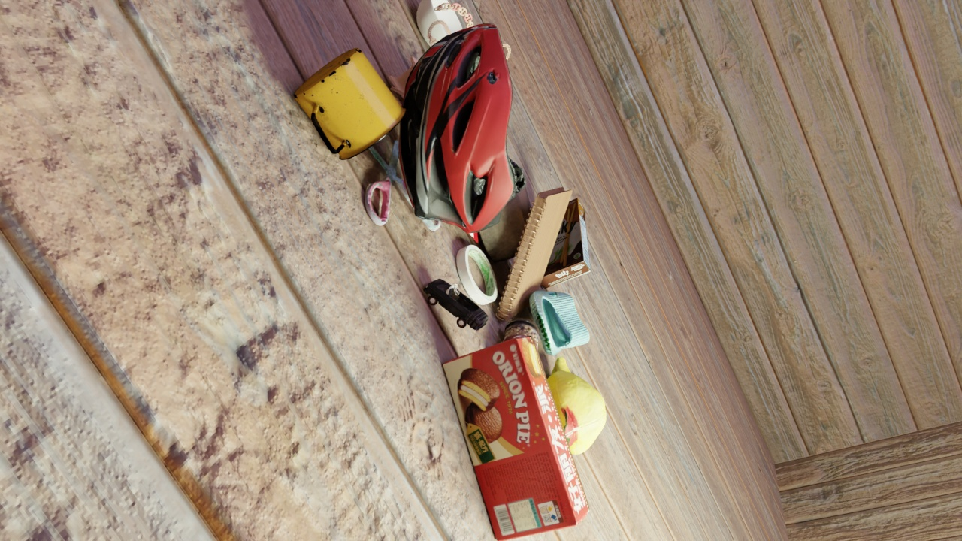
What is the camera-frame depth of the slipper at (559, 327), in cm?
121.3
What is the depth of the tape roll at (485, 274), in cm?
106.8
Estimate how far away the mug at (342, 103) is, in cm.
81.3
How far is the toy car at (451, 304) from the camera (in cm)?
92.3
